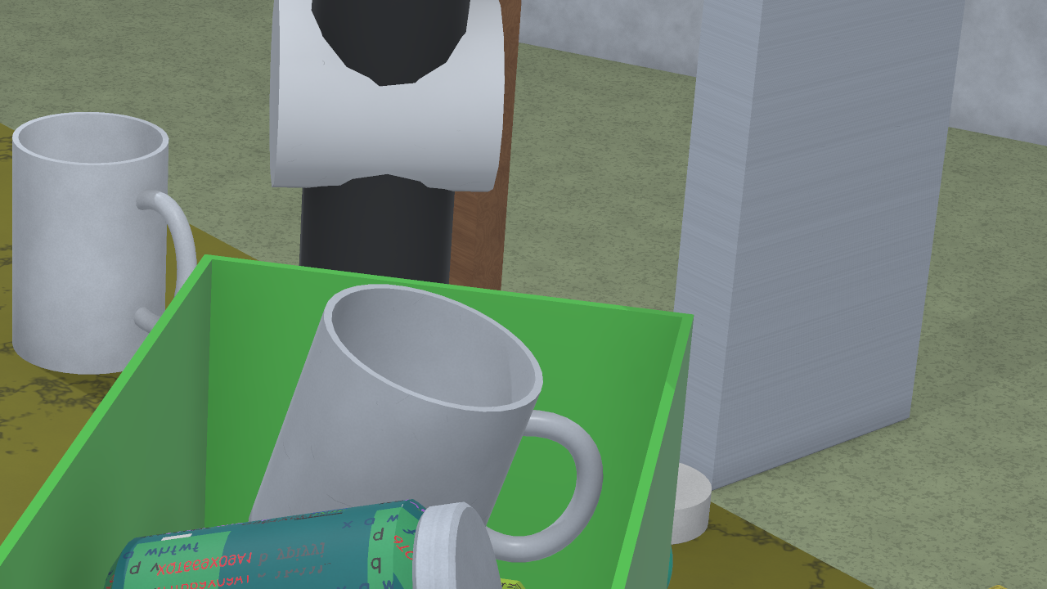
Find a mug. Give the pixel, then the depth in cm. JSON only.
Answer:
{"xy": [91, 239], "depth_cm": 141.8}

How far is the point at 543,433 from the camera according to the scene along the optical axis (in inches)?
41.70

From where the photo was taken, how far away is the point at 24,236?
4.695 ft

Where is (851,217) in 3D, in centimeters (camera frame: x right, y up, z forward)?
(39.0, 9.2, 340.2)

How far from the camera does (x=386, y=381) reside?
1.014 m

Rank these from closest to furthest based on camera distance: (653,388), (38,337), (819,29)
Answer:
1. (653,388)
2. (38,337)
3. (819,29)

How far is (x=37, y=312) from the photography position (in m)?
1.440

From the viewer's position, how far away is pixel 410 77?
4.145 ft

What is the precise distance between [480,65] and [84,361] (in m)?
0.298

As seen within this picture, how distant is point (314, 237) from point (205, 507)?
0.554ft

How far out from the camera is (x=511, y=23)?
3.109 meters

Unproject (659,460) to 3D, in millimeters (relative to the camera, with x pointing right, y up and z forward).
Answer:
(49, -60, 1028)

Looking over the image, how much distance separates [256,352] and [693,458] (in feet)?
7.442

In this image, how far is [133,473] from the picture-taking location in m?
1.068

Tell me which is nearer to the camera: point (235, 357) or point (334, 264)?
point (235, 357)

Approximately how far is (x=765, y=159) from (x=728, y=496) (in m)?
0.418

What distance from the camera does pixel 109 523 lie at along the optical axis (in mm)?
1041

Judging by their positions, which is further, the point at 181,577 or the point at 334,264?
the point at 334,264
